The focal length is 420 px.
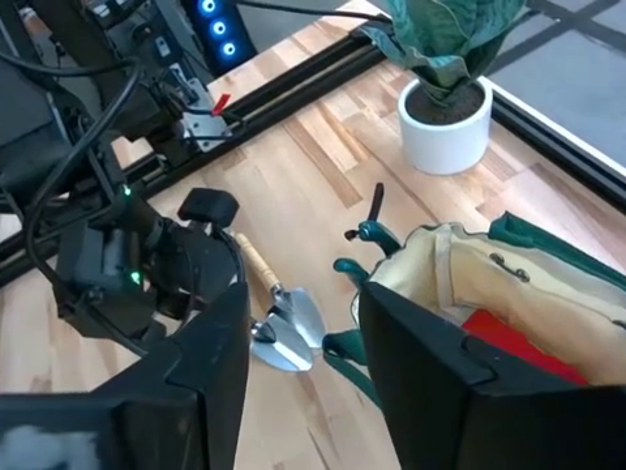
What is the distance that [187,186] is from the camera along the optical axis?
60.7 centimetres

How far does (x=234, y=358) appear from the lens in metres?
0.08

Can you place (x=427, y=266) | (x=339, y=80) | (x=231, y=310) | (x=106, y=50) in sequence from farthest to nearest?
(x=339, y=80) > (x=106, y=50) > (x=427, y=266) > (x=231, y=310)

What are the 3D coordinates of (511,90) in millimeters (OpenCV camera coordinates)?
(747, -545, 1667)

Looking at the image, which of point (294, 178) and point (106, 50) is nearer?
point (106, 50)

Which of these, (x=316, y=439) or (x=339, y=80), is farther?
(x=339, y=80)

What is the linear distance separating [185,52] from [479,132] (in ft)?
5.71

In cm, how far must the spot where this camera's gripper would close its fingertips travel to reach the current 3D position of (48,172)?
24.3

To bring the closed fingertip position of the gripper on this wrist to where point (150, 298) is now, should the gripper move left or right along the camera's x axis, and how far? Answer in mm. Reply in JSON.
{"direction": "left", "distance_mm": 113}

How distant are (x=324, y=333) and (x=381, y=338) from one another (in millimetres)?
353

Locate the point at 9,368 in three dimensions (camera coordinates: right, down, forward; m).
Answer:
(-0.394, 0.174, 0.513)

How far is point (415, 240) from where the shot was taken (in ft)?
1.00

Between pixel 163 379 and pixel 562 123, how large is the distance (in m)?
1.76

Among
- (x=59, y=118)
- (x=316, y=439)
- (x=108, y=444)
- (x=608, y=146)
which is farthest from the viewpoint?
(x=608, y=146)

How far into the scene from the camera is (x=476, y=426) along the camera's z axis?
2.43 inches

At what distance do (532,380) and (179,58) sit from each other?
2070 mm

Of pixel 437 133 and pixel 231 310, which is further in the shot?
pixel 437 133

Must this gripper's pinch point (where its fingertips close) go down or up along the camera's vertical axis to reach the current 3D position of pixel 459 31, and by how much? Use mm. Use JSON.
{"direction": "up", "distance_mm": 191}

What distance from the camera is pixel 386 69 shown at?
2.059 feet

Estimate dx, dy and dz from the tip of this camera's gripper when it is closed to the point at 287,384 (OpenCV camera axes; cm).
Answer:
(-2.6, 12.9, 30.8)

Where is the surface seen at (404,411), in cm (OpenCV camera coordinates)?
(1.8, 3.4, 8.4)

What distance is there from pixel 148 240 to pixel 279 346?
17.7cm

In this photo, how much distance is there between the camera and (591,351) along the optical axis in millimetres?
303

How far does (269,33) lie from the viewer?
2.37m

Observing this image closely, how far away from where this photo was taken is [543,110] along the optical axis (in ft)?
5.18

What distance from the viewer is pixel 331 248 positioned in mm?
489

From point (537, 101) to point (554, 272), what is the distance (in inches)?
61.96
